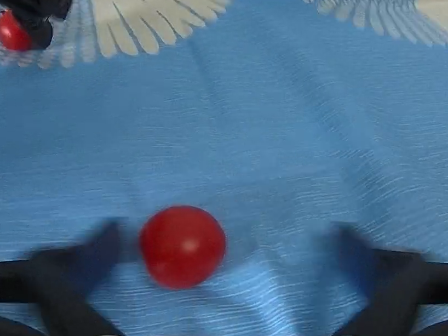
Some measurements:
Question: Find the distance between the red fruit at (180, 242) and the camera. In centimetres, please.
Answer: 13.1 centimetres

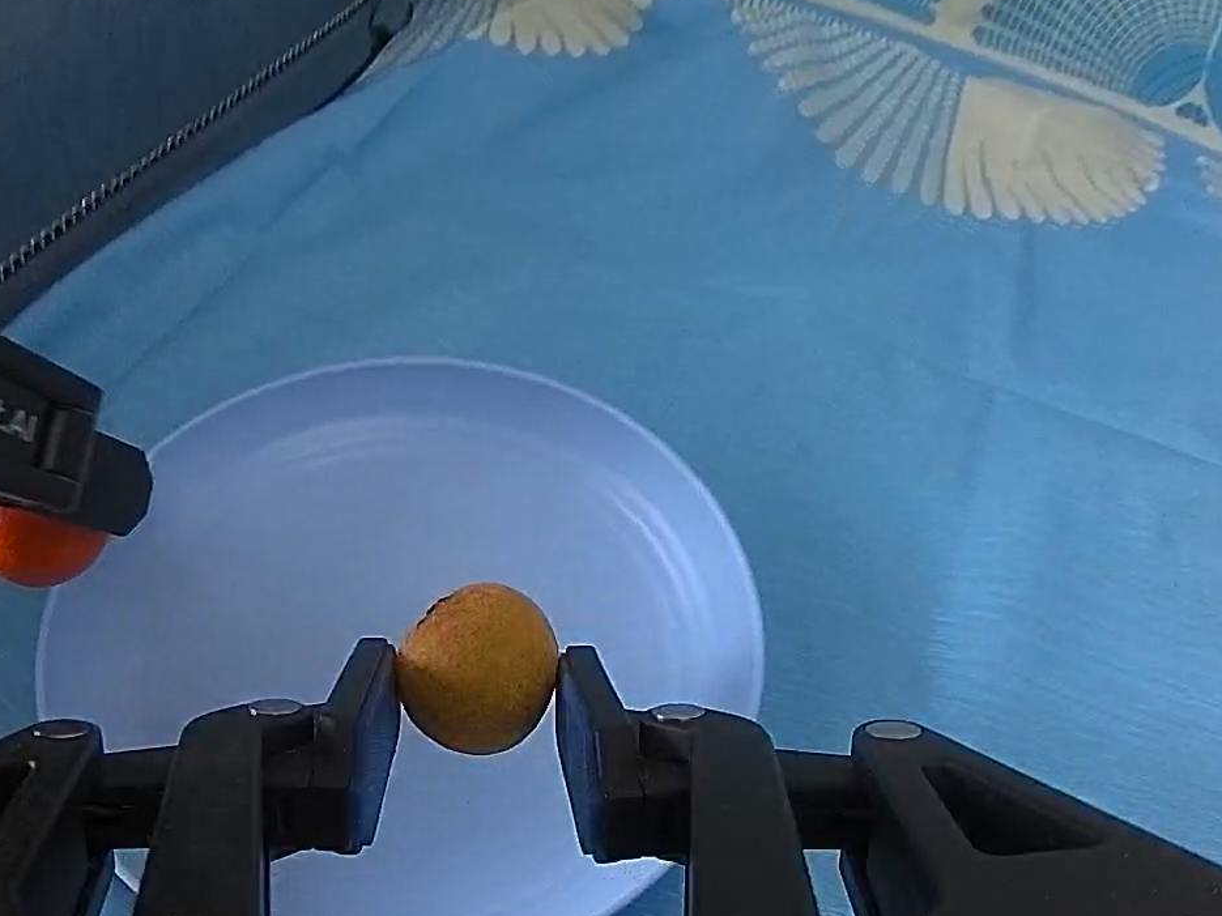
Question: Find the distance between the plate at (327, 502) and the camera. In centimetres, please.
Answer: 30.1 centimetres

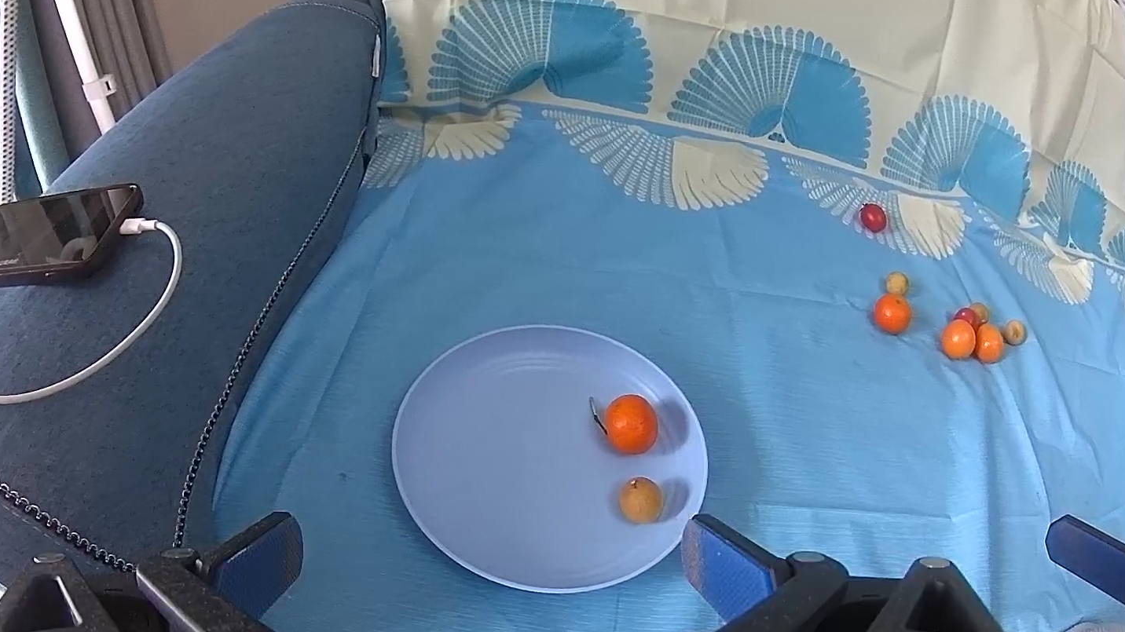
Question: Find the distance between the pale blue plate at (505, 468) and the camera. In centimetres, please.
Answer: 36.2 centimetres

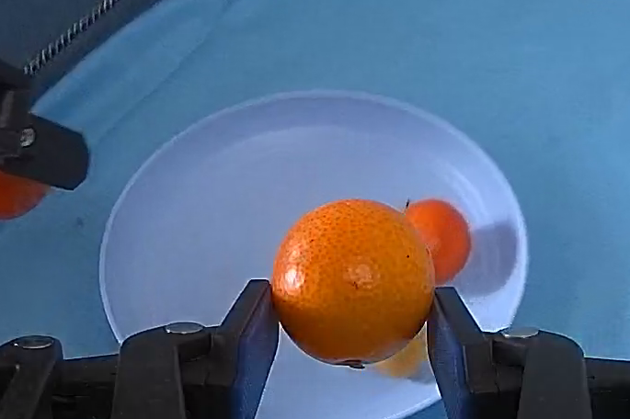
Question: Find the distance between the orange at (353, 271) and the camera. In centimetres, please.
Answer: 12.5 centimetres

